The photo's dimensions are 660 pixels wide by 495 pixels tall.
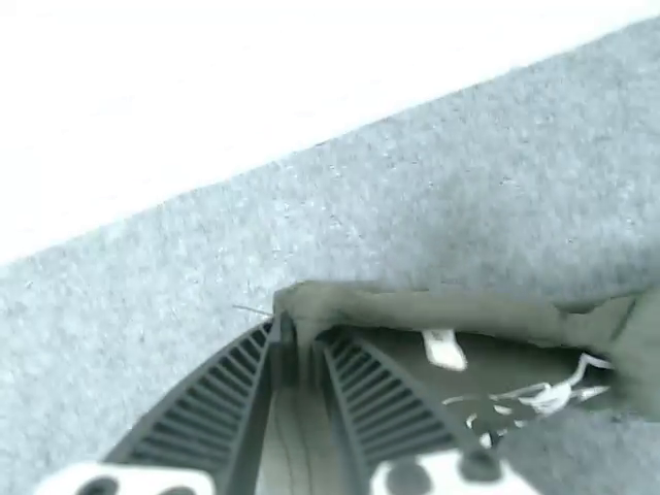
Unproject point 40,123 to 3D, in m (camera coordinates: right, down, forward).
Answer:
(-0.206, -0.090, 0.335)

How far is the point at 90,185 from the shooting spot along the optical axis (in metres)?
0.401

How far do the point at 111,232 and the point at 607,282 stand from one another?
1.350 feet

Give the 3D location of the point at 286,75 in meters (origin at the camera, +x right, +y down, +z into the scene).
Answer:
(-0.032, -0.133, 0.359)

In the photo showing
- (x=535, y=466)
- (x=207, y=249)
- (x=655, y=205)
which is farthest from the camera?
(x=207, y=249)

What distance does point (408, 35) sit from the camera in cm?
35.9

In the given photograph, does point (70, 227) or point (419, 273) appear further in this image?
point (70, 227)

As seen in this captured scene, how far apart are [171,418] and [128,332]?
0.327 m

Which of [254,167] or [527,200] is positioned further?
[254,167]

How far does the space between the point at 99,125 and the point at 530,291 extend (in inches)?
13.38

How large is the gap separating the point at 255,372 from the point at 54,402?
351 mm

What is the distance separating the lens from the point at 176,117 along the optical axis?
0.364 meters

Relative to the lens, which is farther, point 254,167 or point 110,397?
point 254,167

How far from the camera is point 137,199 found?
43.0cm

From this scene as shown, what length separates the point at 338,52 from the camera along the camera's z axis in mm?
354

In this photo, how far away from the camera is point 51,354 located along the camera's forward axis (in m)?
0.396

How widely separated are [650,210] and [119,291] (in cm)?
42.6

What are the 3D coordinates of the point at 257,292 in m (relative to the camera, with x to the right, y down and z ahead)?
(-0.057, 0.036, 0.378)

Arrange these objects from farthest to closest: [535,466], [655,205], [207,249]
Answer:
[207,249]
[655,205]
[535,466]

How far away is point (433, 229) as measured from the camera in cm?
36.8

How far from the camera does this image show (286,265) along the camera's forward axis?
0.382m

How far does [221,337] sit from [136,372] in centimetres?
7.3

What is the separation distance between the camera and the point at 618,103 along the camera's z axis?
1.242 feet
